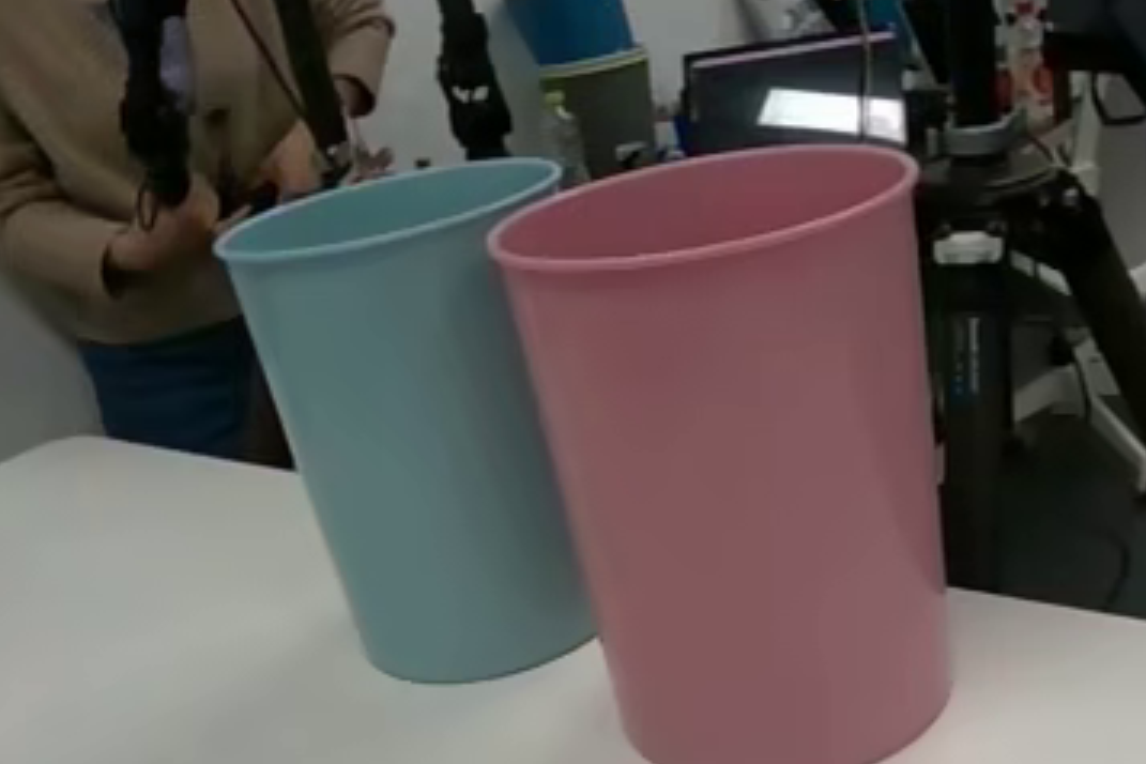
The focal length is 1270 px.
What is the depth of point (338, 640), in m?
0.67
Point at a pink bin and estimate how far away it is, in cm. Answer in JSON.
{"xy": [739, 463], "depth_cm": 43.8}
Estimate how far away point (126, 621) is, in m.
0.73
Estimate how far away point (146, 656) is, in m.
0.69
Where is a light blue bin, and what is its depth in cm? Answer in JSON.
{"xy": [406, 412], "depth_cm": 55.0}
